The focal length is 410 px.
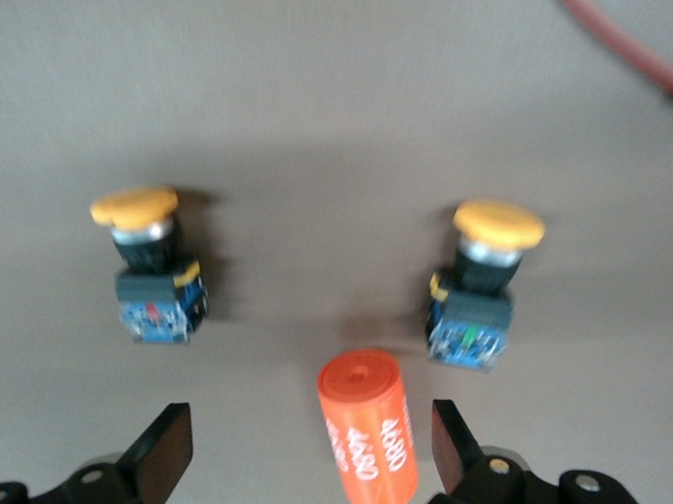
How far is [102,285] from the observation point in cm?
24.0

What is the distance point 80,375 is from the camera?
26.8 cm

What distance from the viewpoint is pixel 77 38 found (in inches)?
7.39

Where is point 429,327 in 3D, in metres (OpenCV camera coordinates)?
(0.046, 0.037, 0.211)

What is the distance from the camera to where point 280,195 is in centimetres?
20.8

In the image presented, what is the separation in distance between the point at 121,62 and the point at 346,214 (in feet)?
0.422

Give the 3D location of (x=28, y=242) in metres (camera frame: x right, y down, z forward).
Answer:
(-0.180, -0.008, 0.233)

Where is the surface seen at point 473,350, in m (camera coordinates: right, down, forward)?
(0.065, 0.046, 0.198)

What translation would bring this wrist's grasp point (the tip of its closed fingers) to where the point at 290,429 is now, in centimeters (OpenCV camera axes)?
(-2.2, 5.3, 10.4)

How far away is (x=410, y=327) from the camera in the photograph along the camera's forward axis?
0.231 m

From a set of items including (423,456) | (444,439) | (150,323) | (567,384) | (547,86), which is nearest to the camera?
(444,439)

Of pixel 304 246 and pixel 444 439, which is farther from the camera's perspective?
pixel 304 246

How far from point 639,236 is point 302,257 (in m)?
0.169

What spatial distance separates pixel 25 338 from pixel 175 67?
0.202 meters

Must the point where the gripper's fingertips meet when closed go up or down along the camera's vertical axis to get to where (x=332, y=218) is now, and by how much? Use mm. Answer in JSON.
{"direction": "up", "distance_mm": 82}

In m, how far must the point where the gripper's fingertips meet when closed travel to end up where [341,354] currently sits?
0.076

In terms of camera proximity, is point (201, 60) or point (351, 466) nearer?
point (201, 60)

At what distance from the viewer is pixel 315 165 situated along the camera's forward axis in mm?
200

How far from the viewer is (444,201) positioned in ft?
0.660

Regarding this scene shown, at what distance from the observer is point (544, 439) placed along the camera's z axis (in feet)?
0.820

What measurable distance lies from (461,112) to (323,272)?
0.105 metres

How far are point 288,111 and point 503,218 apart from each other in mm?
110

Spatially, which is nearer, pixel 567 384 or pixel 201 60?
pixel 201 60

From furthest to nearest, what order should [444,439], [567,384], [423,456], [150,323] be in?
[423,456] → [567,384] → [150,323] → [444,439]

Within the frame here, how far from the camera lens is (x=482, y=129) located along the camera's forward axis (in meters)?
0.186

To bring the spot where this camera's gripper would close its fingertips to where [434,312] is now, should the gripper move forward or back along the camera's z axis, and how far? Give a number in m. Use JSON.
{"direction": "forward", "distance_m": 0.040}

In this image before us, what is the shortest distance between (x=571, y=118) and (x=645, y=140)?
34 mm
